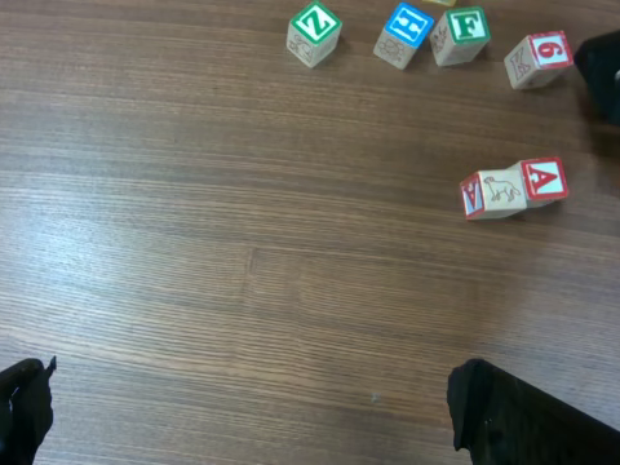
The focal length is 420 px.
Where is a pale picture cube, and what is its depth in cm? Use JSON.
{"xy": [407, 27], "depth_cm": 32.1}
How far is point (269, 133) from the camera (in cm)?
33.6
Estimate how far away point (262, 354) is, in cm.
30.0
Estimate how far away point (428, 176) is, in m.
0.328
